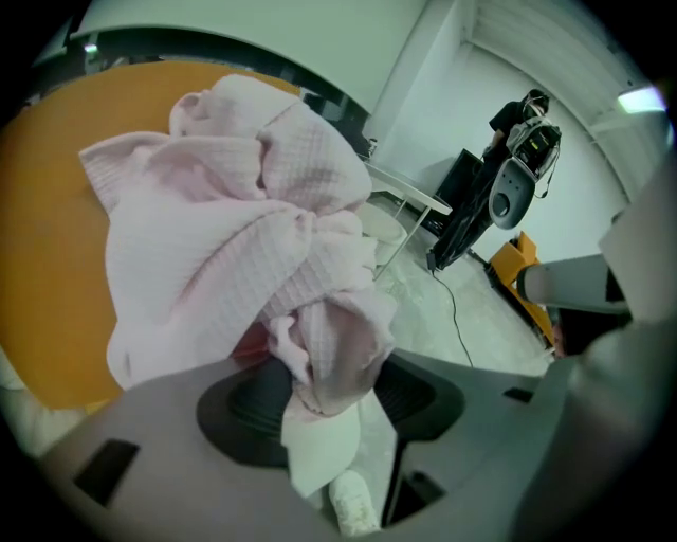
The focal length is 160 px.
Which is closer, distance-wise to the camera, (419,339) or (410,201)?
(419,339)

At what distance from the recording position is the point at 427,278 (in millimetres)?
968

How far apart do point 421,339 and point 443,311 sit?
31.8 cm

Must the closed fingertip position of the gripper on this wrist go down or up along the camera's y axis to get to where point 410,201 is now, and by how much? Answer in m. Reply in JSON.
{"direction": "up", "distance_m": 1.033}

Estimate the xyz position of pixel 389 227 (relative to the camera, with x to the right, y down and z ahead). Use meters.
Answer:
(0.276, -0.233, 0.804)

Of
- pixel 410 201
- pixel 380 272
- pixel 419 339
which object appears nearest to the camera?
pixel 419 339

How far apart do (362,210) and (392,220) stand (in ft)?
0.68

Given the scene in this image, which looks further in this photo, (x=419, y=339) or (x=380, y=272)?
(x=380, y=272)

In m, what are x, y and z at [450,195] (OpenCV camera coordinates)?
(1.311, -0.884, 1.533)

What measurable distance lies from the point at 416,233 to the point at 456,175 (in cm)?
88.4

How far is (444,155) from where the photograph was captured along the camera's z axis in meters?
1.50

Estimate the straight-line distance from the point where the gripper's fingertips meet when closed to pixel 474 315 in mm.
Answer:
1288

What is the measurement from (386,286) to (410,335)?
0.26 metres

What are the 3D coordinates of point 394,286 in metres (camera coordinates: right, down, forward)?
(0.287, 0.078, 0.783)

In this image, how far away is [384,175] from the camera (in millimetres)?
434

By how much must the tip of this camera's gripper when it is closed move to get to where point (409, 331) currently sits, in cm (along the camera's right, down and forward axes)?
(29.8, 20.4, 50.8)

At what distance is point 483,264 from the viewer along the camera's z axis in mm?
1901

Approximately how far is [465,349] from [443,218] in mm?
1603

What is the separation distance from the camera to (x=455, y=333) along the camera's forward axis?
0.72m

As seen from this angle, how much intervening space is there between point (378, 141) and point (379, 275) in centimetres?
115.5

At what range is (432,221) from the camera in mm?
1776

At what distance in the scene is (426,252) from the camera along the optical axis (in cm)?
125.5

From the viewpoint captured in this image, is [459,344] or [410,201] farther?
[410,201]

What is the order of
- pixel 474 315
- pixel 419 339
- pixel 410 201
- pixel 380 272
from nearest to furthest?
1. pixel 419 339
2. pixel 380 272
3. pixel 474 315
4. pixel 410 201

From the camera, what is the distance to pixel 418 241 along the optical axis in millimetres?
1343

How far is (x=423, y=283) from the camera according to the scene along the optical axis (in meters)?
0.91
